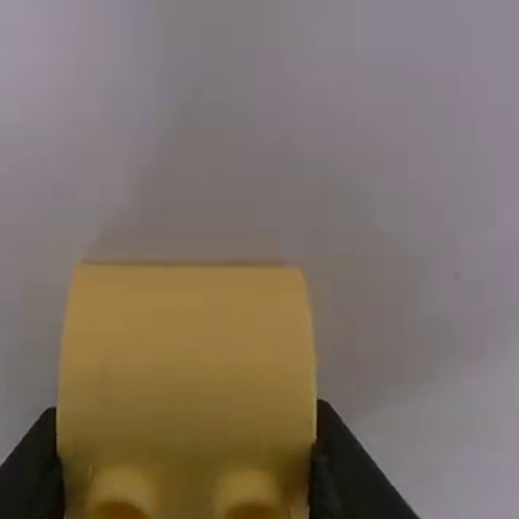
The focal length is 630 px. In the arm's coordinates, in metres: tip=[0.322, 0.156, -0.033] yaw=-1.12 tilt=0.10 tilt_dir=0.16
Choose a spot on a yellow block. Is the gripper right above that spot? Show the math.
Yellow block: at (190, 354)
Going straight down, the gripper lands at: (183, 440)
Error right in the image: about 0.001 m
Error up in the image: about 0.023 m
Image right, in the arm's axes = (cos(yaw), sin(yaw)) = (cos(-1.12), sin(-1.12)) = (0.436, -0.900)
Image up, in the arm's axes = (-sin(yaw), cos(yaw)) = (0.900, 0.436)
Move = error right * image right + error up * image up = 0.001 * (0.436, -0.900) + 0.023 * (0.900, 0.436) = (0.021, 0.009) m
Target = tip + move = (0.322, 0.156) + (0.021, 0.009) = (0.343, 0.165) m
Distance to move = sqrt(0.021^2 + 0.009^2) = 0.023 m
Lined up (within 0.02 m)? 0.023 >= 0.02, so no
